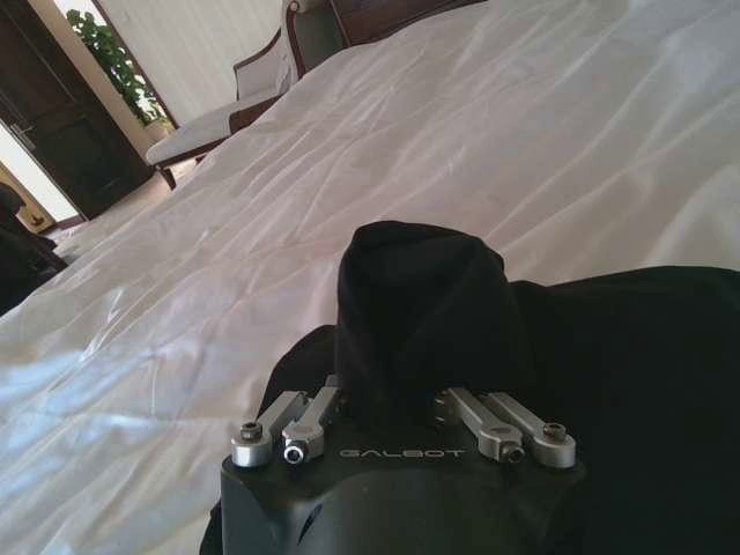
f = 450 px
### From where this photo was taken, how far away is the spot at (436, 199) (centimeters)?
43.9 centimeters

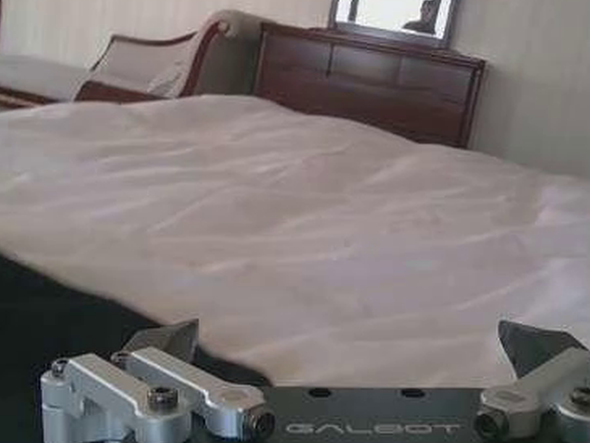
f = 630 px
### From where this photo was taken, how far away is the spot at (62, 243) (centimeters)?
53.8 centimeters

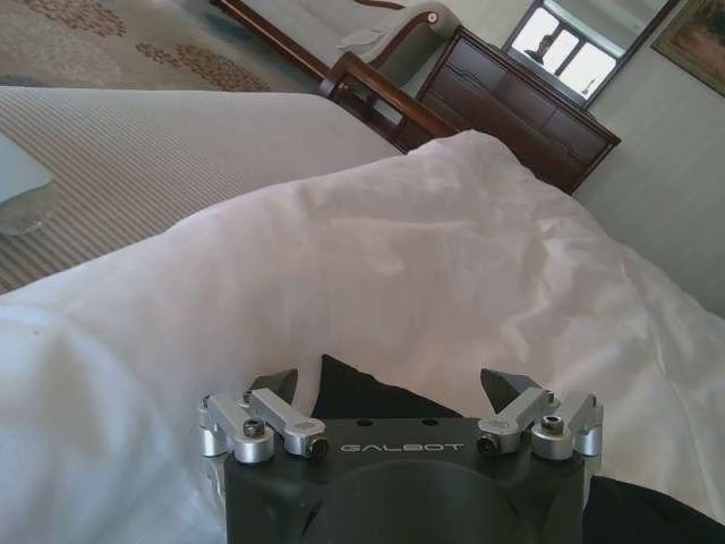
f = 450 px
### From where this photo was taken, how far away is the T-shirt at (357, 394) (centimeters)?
22.8 centimeters

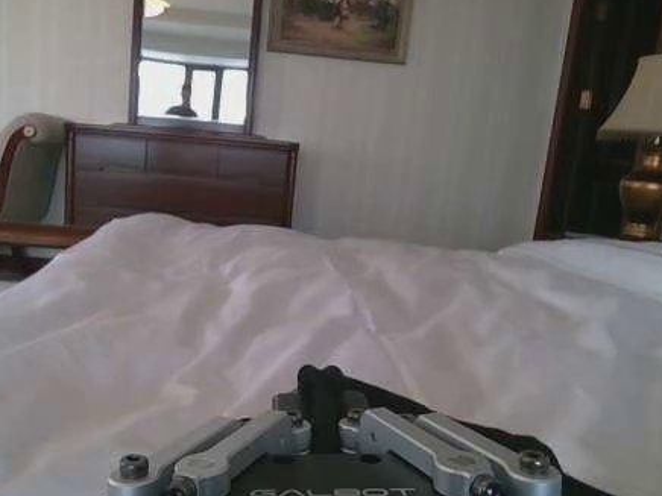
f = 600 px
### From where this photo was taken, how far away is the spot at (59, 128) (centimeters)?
282.1 centimeters

